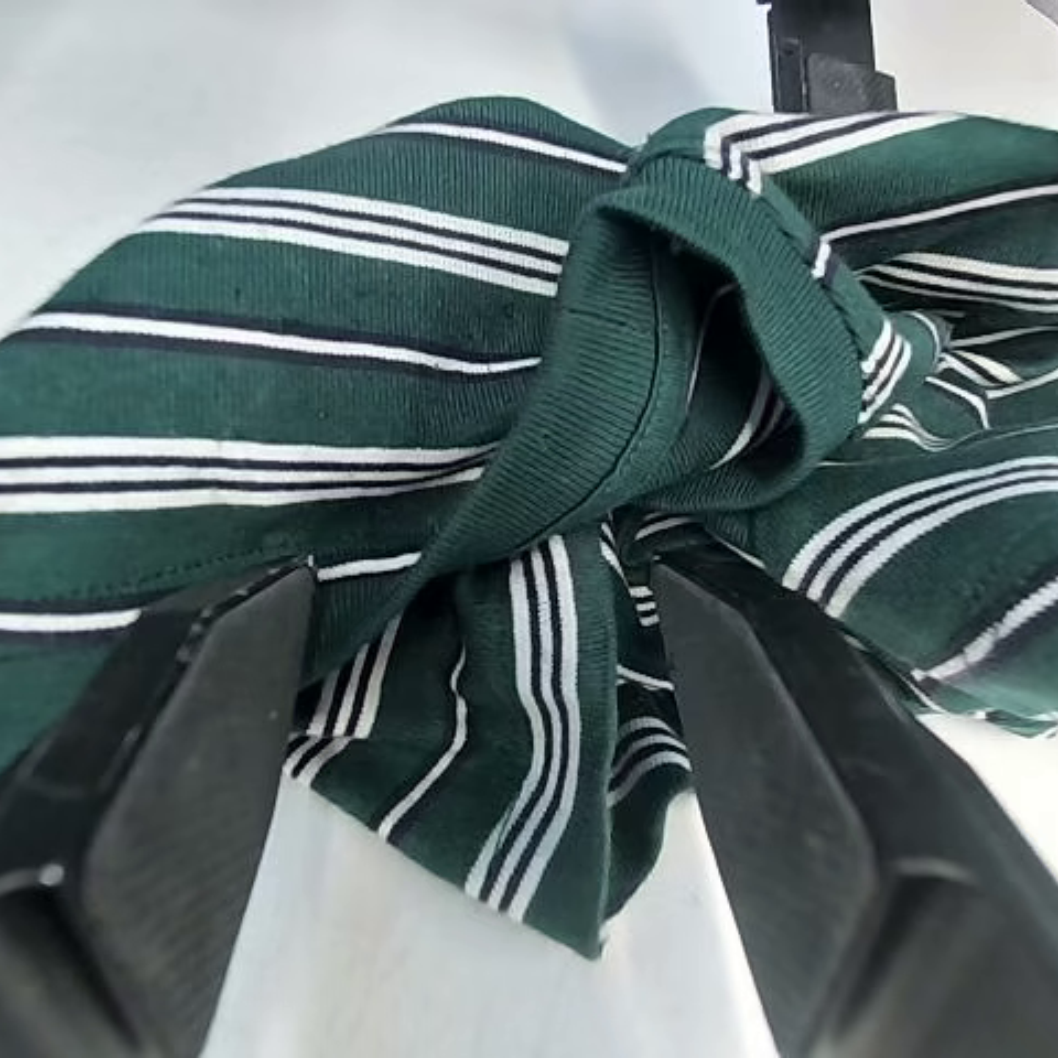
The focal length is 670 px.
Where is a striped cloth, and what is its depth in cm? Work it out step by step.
Position in the image: (479, 353)
Endpoints: (456, 104), (456, 884)
Size in pixels = 884 − 104 = 780 px
True size ≈ 12.9 cm
Distance = focal length × true size / size in pixels = 670 × 12.9 / 780 = 11.1 cm
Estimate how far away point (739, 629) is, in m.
0.071
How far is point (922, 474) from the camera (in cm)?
9.9
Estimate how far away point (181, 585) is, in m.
0.100
